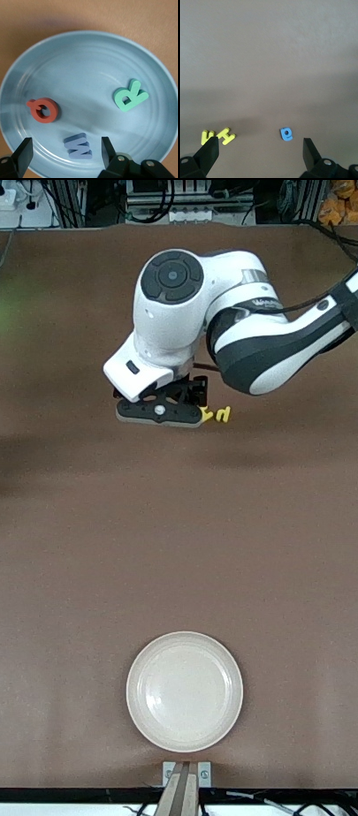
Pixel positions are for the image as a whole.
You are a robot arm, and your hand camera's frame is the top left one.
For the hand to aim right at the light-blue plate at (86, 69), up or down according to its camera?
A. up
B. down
A
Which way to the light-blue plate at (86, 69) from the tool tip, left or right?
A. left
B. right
B
